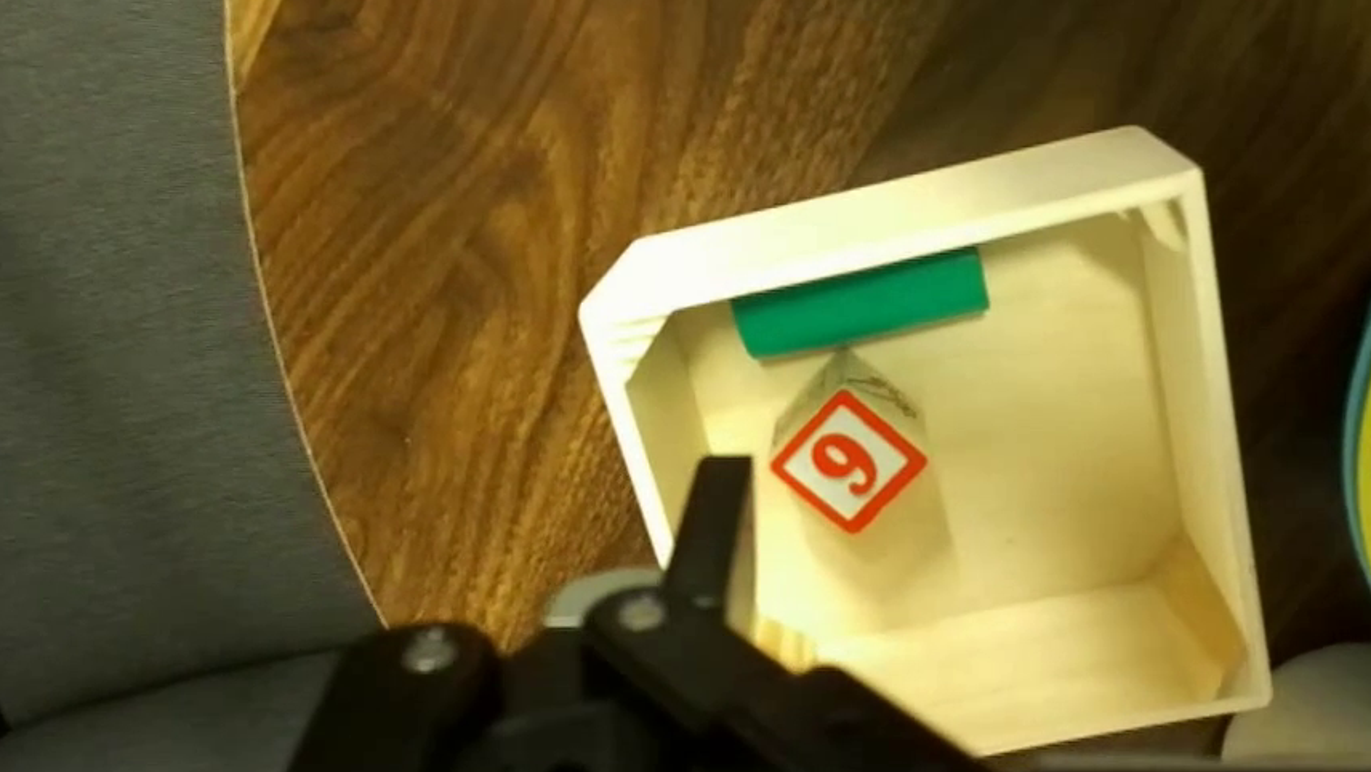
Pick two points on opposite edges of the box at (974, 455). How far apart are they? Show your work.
Actual size ≈ 13.3 cm
Edges: (642, 514), (1230, 410)
Size in the image = √((1230 - 642)² + (514 - 410)²) = 597 px
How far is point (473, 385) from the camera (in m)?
0.321
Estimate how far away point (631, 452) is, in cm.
26.4
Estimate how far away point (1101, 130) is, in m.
0.296
